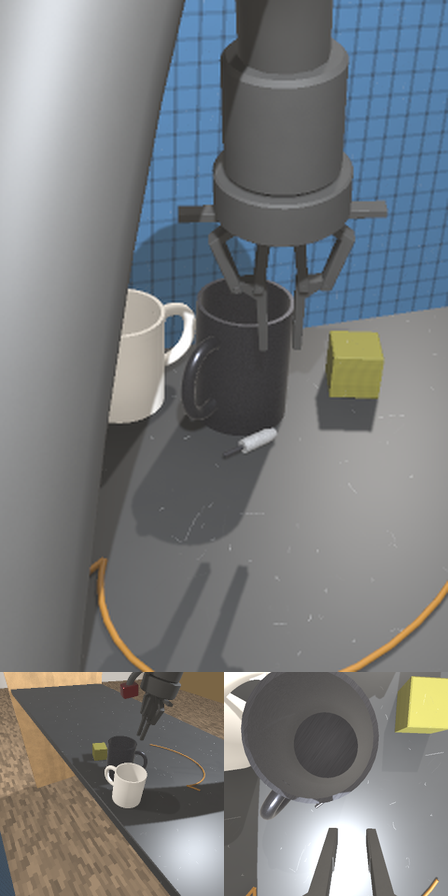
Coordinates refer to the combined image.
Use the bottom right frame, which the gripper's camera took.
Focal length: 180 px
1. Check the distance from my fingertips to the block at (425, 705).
12.7 cm.
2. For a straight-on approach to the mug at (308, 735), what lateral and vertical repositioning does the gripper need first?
4.7 cm to the left / 5.4 cm up.
